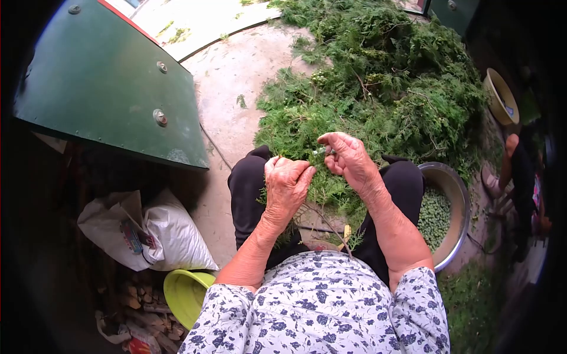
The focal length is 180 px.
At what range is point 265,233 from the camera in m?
0.30

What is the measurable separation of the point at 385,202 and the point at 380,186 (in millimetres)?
28

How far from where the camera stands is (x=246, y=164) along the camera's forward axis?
1.272 feet

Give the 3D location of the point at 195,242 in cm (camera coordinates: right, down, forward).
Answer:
(-42.3, 33.5, 80.1)

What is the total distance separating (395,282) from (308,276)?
0.17 metres

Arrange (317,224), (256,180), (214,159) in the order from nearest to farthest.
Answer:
(256,180)
(317,224)
(214,159)

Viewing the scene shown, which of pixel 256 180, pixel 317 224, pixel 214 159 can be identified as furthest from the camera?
pixel 214 159

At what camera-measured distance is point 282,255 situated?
386 millimetres

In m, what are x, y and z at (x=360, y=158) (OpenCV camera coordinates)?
(0.132, -0.029, 0.274)

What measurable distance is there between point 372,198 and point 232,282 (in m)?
0.29

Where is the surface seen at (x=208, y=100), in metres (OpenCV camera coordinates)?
(-0.446, -0.470, 1.003)

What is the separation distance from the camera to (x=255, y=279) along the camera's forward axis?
0.30m

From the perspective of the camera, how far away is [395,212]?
265mm

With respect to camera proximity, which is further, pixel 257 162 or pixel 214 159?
pixel 214 159

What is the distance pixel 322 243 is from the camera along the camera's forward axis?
49.6 centimetres

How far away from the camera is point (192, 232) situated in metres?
0.81

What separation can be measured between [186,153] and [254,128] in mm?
366

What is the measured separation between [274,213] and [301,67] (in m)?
0.88

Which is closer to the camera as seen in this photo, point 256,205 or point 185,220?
point 256,205

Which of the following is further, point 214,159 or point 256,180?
point 214,159

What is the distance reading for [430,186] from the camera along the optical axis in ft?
1.95

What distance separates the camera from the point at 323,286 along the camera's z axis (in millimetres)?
247

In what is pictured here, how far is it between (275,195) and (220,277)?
19.3 cm
